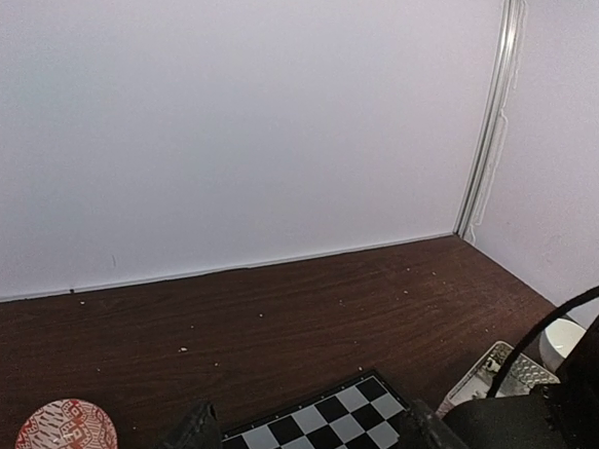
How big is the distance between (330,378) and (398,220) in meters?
0.48

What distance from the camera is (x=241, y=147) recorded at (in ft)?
1.90

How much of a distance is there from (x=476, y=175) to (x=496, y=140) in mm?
114

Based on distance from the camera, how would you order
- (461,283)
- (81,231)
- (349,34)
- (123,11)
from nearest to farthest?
1. (123,11)
2. (81,231)
3. (349,34)
4. (461,283)

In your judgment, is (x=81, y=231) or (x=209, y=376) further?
(x=81, y=231)

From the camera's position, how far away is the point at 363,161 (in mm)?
700

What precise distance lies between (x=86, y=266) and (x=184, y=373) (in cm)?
29.1

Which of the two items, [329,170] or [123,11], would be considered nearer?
[123,11]

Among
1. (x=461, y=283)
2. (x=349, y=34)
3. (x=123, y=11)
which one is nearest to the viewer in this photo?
(x=123, y=11)

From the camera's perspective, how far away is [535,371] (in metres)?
0.40

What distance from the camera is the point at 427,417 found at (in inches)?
2.97

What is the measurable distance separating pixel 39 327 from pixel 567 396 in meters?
0.63

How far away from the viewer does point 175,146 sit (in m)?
0.53

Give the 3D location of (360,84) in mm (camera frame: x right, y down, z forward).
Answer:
(115, -268, 620)

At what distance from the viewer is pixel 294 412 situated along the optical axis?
360 mm

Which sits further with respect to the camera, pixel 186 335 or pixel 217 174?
pixel 217 174

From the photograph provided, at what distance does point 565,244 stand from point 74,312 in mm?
1015

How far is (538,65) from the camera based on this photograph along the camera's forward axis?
0.65 metres

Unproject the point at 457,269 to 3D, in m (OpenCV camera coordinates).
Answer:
(0.357, 0.100, 0.721)

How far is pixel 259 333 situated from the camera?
49.6cm

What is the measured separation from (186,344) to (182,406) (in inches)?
4.21

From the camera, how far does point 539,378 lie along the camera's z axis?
392mm

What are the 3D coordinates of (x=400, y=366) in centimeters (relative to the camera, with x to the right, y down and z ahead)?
(14.6, 20.5, 45.8)
